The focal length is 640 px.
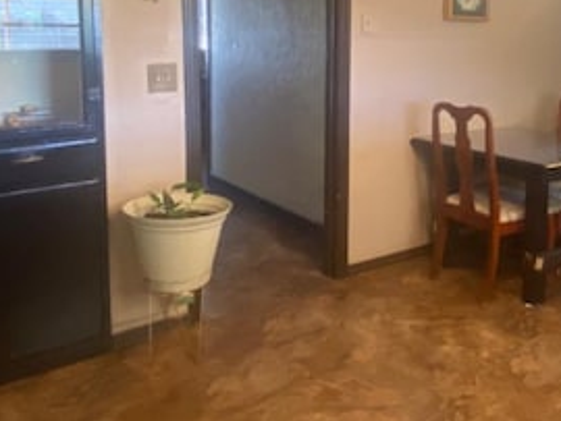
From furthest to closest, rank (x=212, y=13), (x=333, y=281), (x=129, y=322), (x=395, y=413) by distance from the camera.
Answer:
(x=212, y=13)
(x=333, y=281)
(x=129, y=322)
(x=395, y=413)

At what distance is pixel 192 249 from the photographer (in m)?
2.61

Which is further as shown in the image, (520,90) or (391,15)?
(520,90)

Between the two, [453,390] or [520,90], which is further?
[520,90]

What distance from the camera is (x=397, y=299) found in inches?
128

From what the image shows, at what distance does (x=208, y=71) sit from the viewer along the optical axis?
5.02 meters

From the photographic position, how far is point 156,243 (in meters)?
2.58

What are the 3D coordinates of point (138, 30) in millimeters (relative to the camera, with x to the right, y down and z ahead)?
(-584, -753, 2621)

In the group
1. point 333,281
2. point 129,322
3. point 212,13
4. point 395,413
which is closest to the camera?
point 395,413

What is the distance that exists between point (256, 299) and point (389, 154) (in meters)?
1.04

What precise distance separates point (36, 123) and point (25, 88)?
21 cm

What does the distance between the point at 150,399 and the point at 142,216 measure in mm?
658

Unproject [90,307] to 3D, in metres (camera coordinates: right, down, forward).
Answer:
(-0.74, 0.36, 2.73)

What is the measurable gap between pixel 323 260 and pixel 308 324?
0.70 m

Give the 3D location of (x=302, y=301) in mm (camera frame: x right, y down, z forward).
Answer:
(120, 427, 3255)

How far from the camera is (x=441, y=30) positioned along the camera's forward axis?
3482mm

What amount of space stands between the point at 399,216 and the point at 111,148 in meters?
1.70

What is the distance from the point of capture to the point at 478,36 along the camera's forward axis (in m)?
3.66

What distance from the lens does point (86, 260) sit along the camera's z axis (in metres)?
2.67

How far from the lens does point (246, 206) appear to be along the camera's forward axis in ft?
15.4

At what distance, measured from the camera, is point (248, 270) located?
3639 mm

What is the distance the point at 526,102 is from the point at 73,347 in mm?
3044

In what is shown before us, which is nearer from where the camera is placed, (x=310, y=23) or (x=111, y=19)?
(x=111, y=19)
